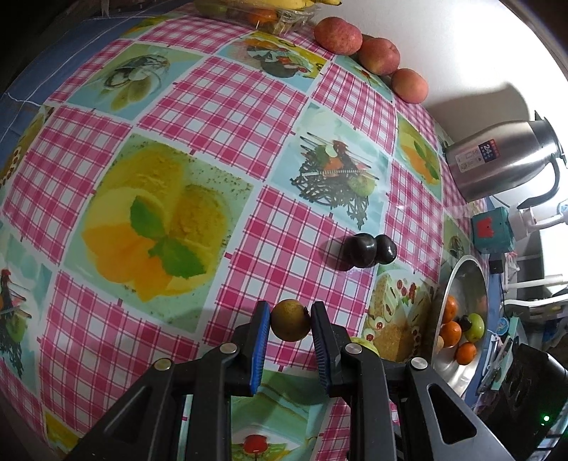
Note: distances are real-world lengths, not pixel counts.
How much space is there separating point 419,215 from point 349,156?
11.7 cm

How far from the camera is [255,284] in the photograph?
145 mm

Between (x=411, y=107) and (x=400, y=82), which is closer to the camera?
(x=400, y=82)

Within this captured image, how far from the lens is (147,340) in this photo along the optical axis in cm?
11.0

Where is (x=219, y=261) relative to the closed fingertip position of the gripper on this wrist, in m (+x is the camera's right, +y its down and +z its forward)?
(-0.044, -0.027, 0.008)

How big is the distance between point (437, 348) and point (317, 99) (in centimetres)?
31.1

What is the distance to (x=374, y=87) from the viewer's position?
0.250 m

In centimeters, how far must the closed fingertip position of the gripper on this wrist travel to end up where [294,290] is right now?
2.6

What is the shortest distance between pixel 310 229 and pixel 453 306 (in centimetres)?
19.5

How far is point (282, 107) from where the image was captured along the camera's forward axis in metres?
0.175

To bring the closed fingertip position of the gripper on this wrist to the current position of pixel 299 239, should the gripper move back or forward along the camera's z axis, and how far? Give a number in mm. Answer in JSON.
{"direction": "forward", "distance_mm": 32}

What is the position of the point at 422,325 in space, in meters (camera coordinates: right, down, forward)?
(0.160, 0.089, 0.211)

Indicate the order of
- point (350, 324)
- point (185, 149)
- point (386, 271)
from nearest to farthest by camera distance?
point (185, 149) < point (350, 324) < point (386, 271)

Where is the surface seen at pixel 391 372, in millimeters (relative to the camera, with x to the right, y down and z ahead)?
(38, 45, 65)

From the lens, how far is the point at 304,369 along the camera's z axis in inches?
5.84

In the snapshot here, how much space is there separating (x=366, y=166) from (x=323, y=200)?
0.076 metres

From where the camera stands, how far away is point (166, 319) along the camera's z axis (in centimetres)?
11.8

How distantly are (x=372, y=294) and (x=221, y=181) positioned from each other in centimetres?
15.8

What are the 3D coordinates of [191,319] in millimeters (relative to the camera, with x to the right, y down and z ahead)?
(-61, 44, 125)

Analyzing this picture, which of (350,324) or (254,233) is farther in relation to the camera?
(350,324)

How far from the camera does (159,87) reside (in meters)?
0.131

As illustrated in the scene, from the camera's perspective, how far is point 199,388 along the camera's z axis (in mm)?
53

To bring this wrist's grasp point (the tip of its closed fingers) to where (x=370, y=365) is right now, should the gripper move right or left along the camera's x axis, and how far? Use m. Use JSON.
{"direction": "right", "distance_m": 0.029}

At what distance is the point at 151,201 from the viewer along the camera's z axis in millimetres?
124

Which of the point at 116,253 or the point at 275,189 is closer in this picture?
the point at 116,253

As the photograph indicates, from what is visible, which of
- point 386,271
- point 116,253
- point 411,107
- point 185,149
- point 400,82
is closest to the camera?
point 116,253
